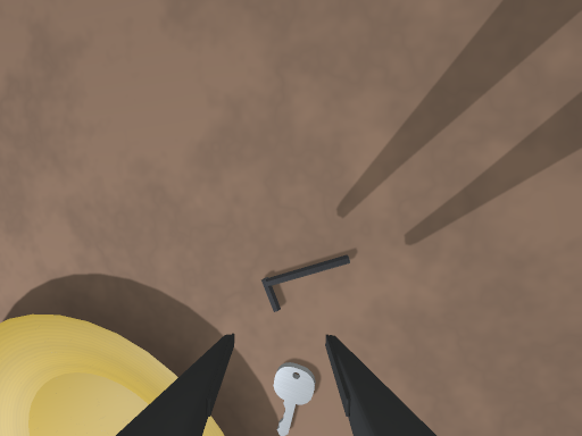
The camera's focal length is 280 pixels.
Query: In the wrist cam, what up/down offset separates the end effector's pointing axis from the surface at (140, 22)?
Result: up 14.2 cm
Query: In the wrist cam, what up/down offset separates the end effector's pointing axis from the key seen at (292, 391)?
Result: down 4.8 cm
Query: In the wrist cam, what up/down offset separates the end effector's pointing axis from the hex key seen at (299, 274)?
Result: up 1.8 cm
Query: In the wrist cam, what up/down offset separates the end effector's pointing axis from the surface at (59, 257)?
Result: up 2.0 cm
